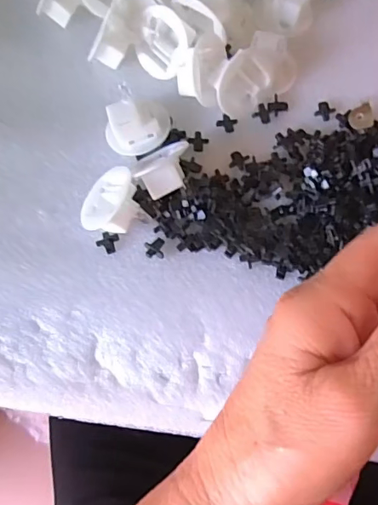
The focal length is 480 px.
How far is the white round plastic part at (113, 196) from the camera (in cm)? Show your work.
Opposite edges: (116, 166), (116, 234)
Real size ≈ 3.2 cm
Apparent size = 234 − 166 = 68 px
Depth = focal length × real size ÷ apparent size = 480 × 3.2 ÷ 68 = 22.6 cm
